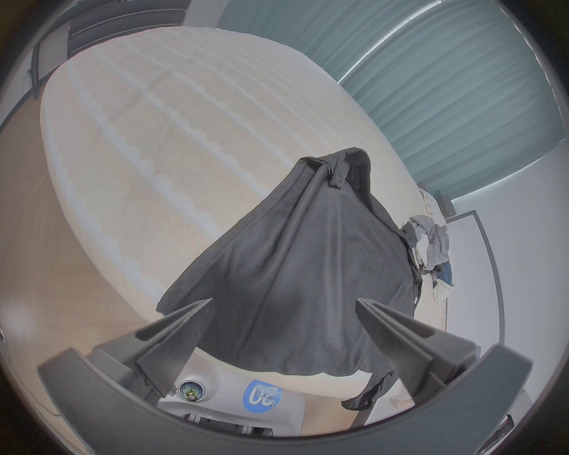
depth reading for the spot at pixel [293, 354] (cm)	13.5
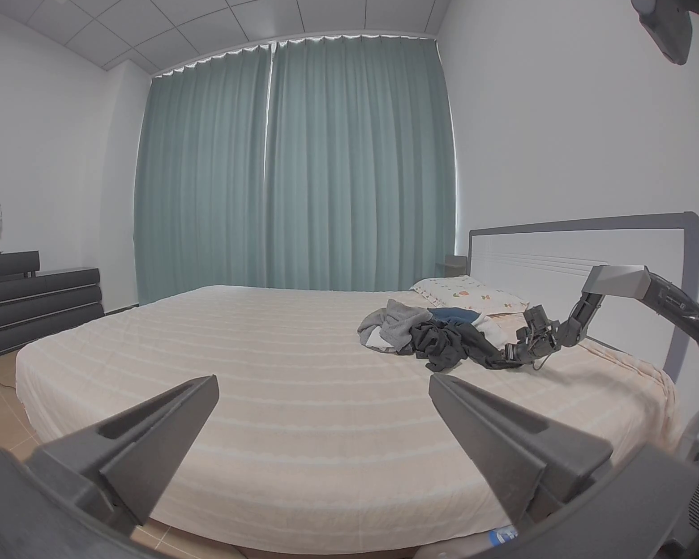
depth reading for the spot at pixel [207, 148] (cm)	180.8
